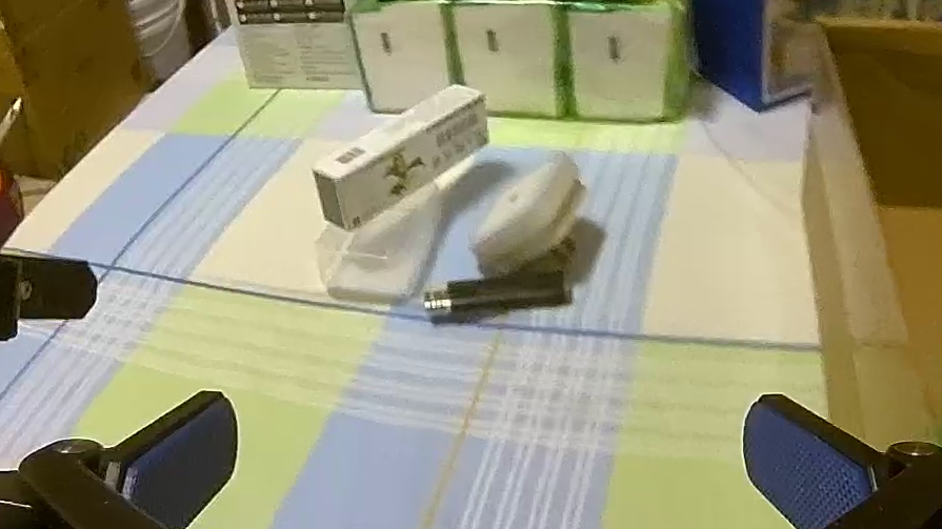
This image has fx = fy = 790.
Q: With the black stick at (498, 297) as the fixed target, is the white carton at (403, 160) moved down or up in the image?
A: Down.
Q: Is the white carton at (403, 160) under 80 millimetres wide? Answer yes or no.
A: Yes.
